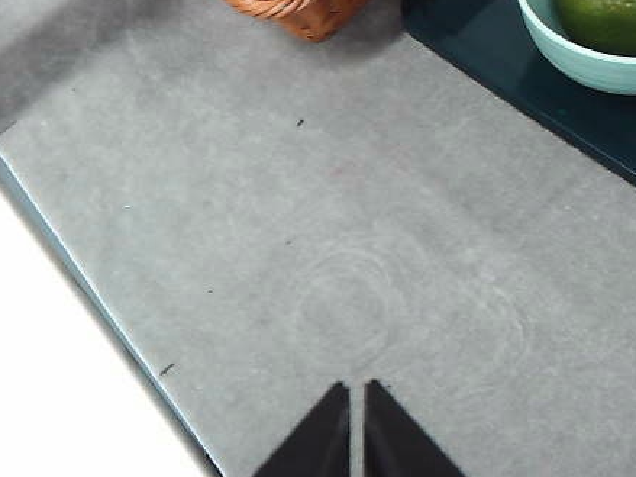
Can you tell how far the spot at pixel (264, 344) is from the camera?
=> The depth is 33.3 centimetres.
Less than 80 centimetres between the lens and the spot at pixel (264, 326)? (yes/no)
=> yes
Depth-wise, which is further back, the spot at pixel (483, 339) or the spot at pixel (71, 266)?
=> The more distant is the spot at pixel (71, 266).
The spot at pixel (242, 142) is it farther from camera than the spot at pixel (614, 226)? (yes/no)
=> yes
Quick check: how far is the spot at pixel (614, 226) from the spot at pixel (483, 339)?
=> Best guess: 8.4 centimetres.
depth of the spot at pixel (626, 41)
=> Roughly 30.5 centimetres.
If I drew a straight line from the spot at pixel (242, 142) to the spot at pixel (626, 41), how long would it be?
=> Looks like 21.3 centimetres.
